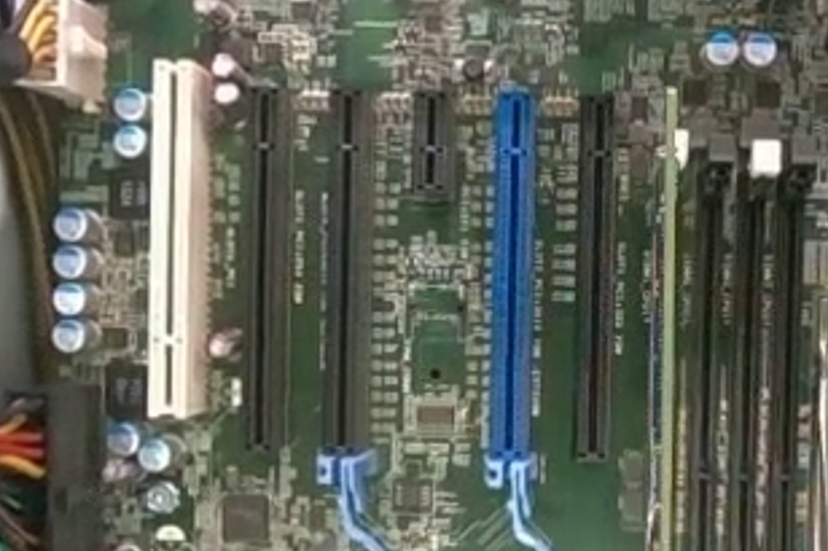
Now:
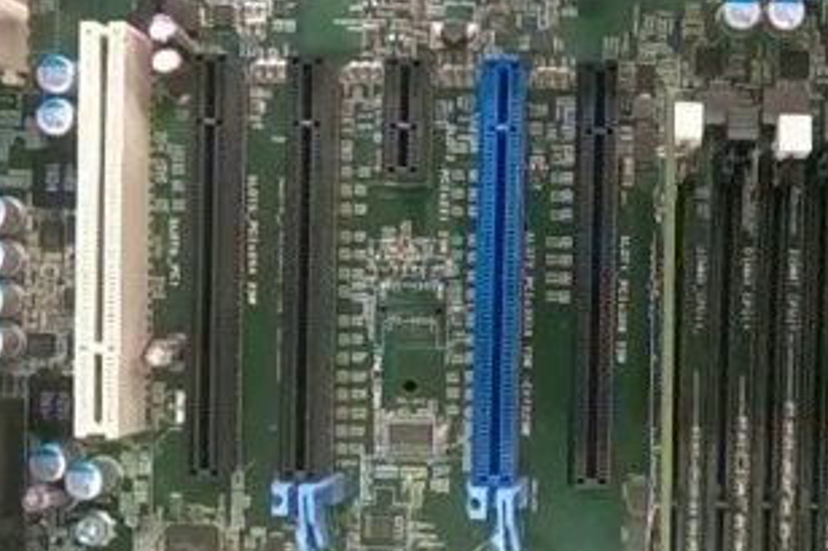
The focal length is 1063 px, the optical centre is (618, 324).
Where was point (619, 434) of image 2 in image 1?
[616, 415]
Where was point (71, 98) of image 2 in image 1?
[144, 125]
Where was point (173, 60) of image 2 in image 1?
[232, 92]
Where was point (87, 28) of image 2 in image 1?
[159, 65]
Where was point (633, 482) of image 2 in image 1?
[628, 457]
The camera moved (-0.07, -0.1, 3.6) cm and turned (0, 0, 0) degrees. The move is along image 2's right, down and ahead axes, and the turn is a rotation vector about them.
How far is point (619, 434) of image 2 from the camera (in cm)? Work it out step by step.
Same point in image 1: (616, 415)
Lens distortion: small
With the camera's turn undone = (616, 415) rotated by (0, 0, 0) degrees = (616, 415)
Disparity in y = 415 - 434 = -19 px
Pixels from centre = 415 - 324 = 91 px
Depth = (focal length * move down - pixels from centre * move ahead) / disparity = (1063 * (-0.1) - 91 * 3.6) / (-19) = (-106.3 - 327.6) / (-19) = -433.9 / (-19) = 22.8 cm
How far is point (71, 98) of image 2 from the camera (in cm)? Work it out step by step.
Same point in image 1: (144, 125)
Lens distortion: small
With the camera's turn undone = (144, 125) rotated by (0, 0, 0) degrees = (144, 125)
Disparity in x = 144 - 71 = 73 px
Pixels from centre = 144 - 618 = -474 px
Depth = (focal length * move right - pixels from centre * move ahead) / disparity = (1063 * (-0.07) - (-474) * 3.6) / 73 = (-74.41 - (-1706.4)) / 73 = 1631.99 / 73 = 22.4 cm
